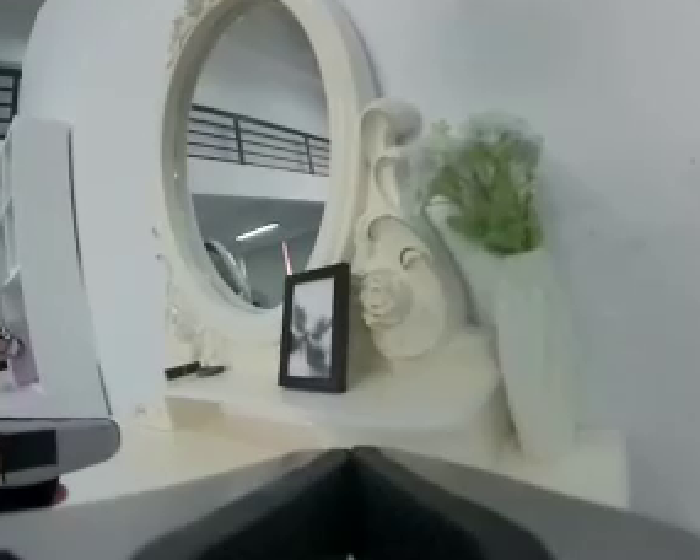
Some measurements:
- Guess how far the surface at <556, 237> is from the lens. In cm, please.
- 35.8 cm
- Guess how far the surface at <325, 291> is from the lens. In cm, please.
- 45.3 cm
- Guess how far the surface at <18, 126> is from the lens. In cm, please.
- 116.6 cm
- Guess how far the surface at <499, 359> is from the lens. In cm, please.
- 35.0 cm
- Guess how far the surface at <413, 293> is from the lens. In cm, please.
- 42.9 cm
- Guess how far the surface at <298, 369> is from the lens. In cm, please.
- 45.9 cm
